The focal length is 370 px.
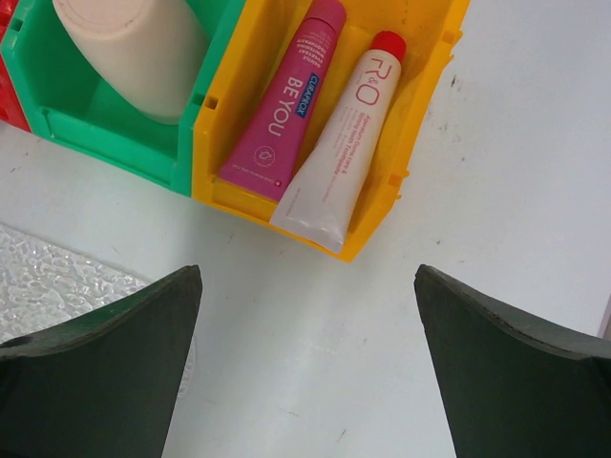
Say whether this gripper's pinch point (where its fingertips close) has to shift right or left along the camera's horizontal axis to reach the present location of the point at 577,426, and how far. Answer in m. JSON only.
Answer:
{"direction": "right", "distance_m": 0.046}

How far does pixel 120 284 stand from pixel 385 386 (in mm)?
221

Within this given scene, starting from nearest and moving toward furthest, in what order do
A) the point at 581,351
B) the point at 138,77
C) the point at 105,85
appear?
the point at 581,351, the point at 138,77, the point at 105,85

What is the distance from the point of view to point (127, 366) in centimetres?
9.1

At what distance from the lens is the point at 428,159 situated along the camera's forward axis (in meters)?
0.291

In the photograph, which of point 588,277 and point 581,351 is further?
point 588,277

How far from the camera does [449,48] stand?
0.213 meters

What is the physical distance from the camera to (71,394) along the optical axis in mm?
70

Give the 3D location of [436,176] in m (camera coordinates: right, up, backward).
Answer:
(0.099, 0.043, -0.291)

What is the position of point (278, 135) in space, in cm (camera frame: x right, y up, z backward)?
(-2.1, 6.3, -24.3)

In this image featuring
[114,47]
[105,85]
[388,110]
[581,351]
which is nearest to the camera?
[581,351]

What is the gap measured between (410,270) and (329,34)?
18.2cm

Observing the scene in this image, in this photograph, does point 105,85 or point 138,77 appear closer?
point 138,77

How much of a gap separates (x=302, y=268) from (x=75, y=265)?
0.580ft

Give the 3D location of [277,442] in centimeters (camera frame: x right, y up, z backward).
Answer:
(-2.5, -16.5, -28.9)

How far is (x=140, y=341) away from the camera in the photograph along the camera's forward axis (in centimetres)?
9.8

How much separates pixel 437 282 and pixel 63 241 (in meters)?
0.287

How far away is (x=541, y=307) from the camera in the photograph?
0.949 feet

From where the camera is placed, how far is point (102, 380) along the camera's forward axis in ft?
0.264

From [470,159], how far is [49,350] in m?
0.293

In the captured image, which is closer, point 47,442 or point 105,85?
point 47,442

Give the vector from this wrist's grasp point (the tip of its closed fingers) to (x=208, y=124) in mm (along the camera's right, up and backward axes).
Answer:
(-56, 77, -59)

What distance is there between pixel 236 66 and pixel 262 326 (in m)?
0.185

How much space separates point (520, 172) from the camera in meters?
0.291

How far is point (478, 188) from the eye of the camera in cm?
29.1

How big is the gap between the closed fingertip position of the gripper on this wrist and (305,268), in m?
0.141

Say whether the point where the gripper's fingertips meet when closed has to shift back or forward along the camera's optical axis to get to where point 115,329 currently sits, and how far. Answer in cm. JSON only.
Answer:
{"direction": "back", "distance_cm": 6.3}
